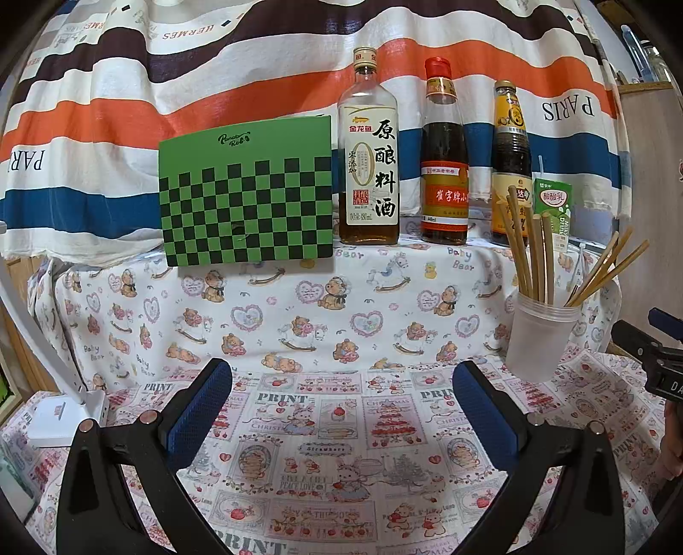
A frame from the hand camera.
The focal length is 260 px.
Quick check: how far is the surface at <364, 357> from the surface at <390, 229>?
Around 15.3 cm, point to point.
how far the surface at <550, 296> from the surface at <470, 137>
Approximately 23.3 cm.
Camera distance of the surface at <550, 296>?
Maybe 21.1 cm.
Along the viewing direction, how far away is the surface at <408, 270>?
I'd say 27.3 cm.
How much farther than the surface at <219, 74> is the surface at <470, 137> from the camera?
Roughly 7.0 cm.
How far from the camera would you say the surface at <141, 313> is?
Roughly 26.5 cm.
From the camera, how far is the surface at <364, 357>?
The depth is 30.4 cm.
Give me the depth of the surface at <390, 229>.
About 28.8 cm.
